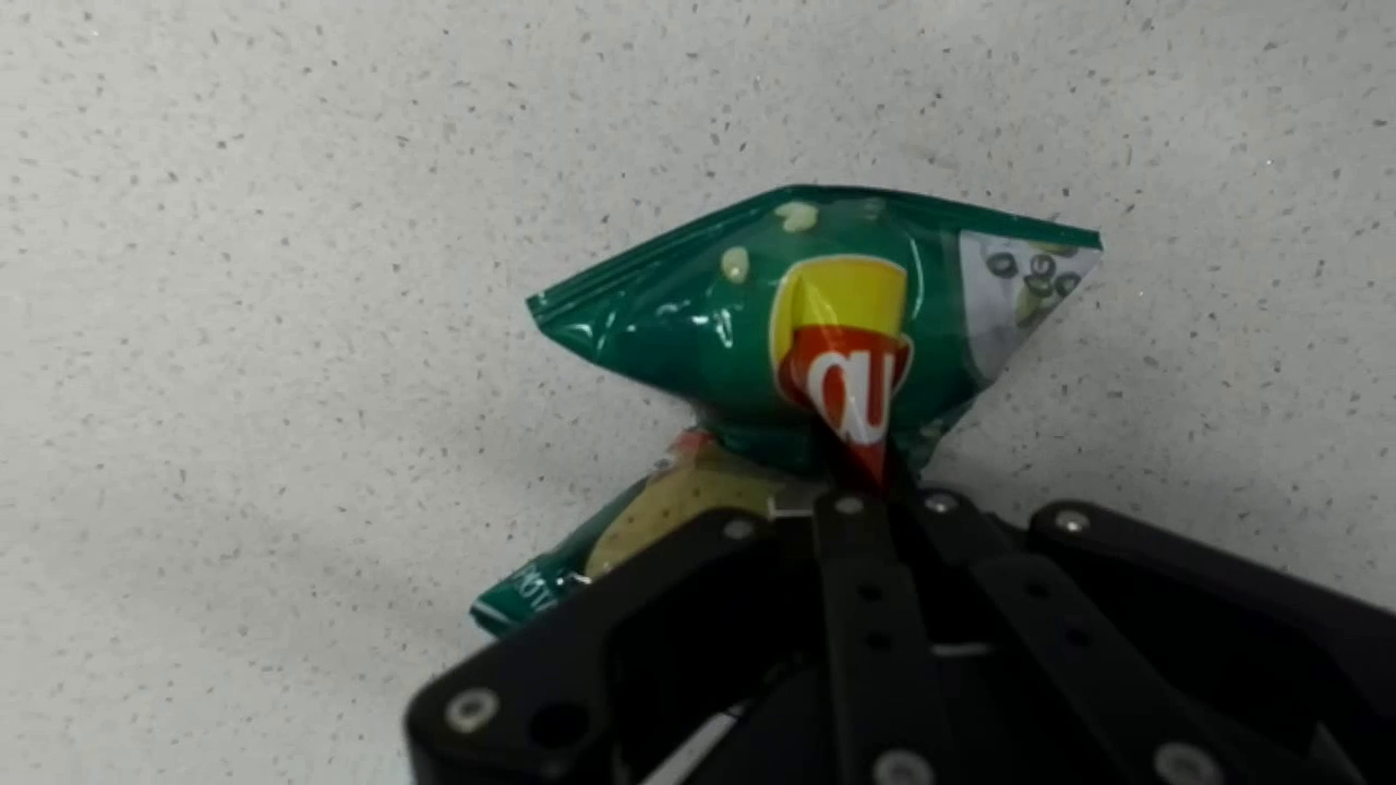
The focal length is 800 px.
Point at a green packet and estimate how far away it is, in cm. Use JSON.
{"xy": [751, 348], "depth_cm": 15.6}
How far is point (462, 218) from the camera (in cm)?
24.4
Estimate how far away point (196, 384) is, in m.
0.27
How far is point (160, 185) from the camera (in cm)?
24.9
